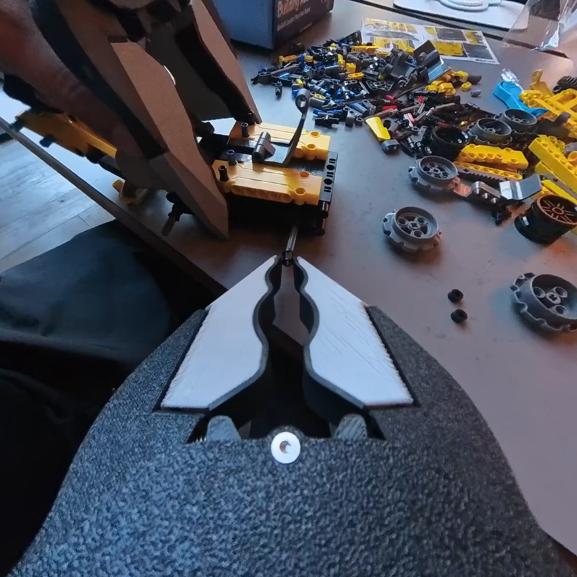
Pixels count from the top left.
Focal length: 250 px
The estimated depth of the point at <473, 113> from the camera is 10.4 inches.
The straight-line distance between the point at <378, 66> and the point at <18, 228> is 55.3 inches.
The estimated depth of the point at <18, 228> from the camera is 40.4 inches.
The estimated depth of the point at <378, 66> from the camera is 12.2 inches.
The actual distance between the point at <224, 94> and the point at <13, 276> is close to 10.6 inches.
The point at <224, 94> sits 6.9 inches from the camera.
